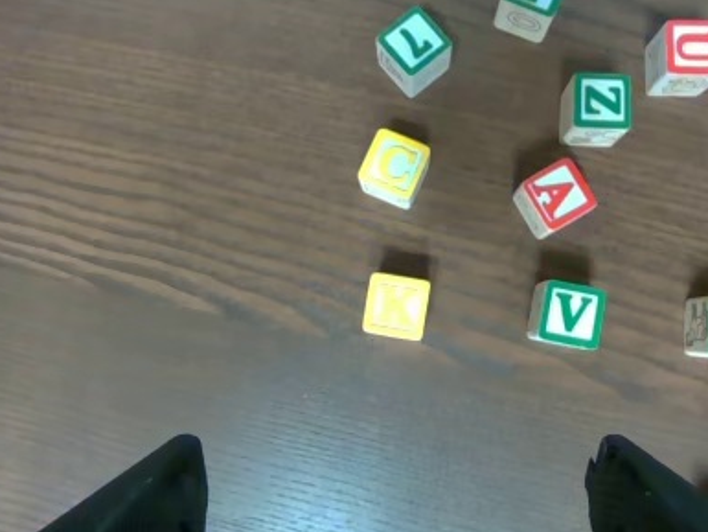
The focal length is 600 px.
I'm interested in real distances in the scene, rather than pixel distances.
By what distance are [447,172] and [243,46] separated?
0.141 meters

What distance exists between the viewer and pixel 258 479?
32.6 cm

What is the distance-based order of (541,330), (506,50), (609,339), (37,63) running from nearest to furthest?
1. (541,330)
2. (609,339)
3. (506,50)
4. (37,63)

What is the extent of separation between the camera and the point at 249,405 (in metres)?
0.330

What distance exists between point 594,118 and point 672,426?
0.550 feet

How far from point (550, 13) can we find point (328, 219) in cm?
16.2

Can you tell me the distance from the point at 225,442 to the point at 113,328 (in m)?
0.090

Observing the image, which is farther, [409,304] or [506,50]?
[506,50]

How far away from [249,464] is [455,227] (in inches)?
6.73

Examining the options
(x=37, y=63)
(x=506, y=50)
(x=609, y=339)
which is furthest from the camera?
(x=37, y=63)

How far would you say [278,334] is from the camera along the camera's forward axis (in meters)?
0.333

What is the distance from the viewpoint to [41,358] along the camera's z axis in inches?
13.55

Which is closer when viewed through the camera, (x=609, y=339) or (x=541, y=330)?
(x=541, y=330)

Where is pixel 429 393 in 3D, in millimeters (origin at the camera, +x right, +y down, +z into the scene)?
(41, 68, 322)

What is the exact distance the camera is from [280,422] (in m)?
0.328

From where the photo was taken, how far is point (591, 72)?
33.2 cm

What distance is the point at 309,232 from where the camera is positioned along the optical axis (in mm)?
337

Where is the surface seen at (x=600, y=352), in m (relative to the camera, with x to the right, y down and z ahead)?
(0.133, 0.047, 0.315)

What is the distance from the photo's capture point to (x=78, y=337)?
34.4cm

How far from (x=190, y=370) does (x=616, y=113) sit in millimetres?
265

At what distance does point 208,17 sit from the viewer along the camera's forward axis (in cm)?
35.8

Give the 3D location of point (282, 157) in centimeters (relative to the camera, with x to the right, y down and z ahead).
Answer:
(-4.0, -6.2, 34.4)
